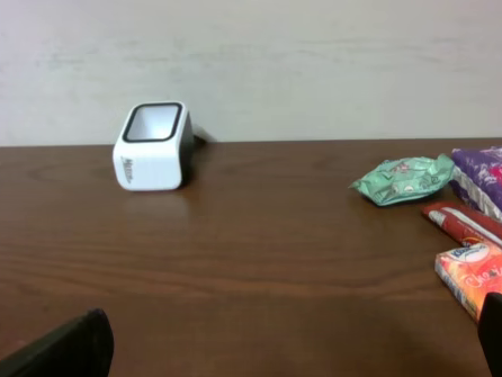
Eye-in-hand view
- how far till the fingertips are even with the orange packet at (477, 270)
Measure in metres. Use a full sentence.
- The remaining forward travel before the fingers are even with the orange packet at (477, 270) is 0.177 m.
- What is the depth gap between the gripper fingertips and the teal packet at (405, 179), along the approach direction only, in metres? Use a full sentence.
- The fingertips would draw even with the teal packet at (405, 179) after a forward move of 0.324 m.
- Relative to my gripper, is the teal packet at (405, 179) on the left or the right? Use a full sentence.
- Horizontally, the teal packet at (405, 179) is offset from the gripper to the right.
